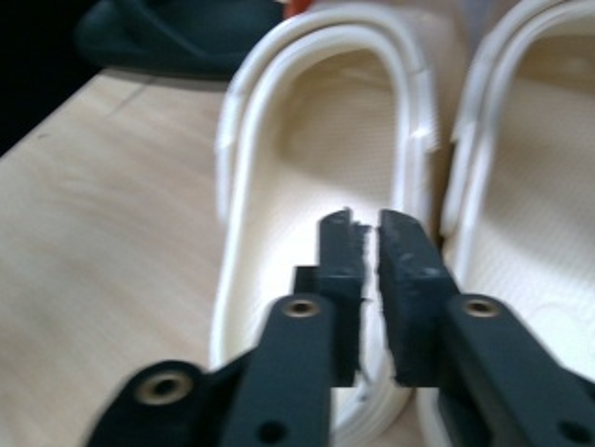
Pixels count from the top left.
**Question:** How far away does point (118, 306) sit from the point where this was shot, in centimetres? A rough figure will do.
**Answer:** about 26 centimetres

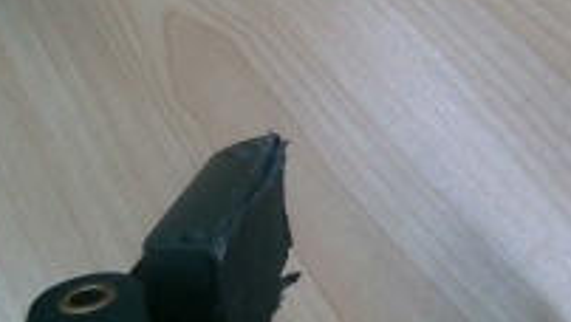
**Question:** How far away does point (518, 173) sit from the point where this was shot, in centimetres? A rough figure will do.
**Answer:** about 15 centimetres

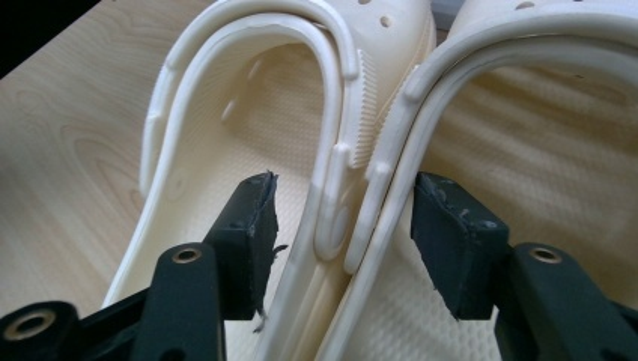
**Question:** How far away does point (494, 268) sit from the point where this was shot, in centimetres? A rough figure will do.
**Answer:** about 7 centimetres

